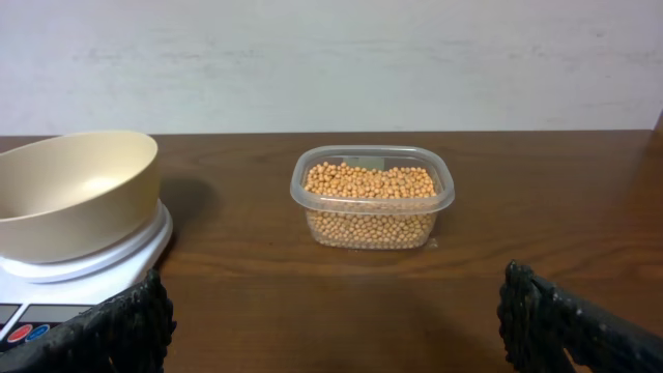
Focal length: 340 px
<question>lateral offset of the bowl near column 79, row 179 from the end effector's fingertips. (in cm)</question>
<answer>28.3 left</answer>
<question>Report the distance the scale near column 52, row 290 lies ahead of the fingertips along the gripper's heading. (in cm) Just the number.</question>
<answer>15.2</answer>
<question>Need the left-right offset of the scale wrt the fingertips. (in cm)</question>
<answer>24.1 left</answer>
<question>Would the hand remain short of the bowl near column 79, row 179 following a 13 centimeters forward move along its axis? (yes/no)</question>
<answer>yes</answer>
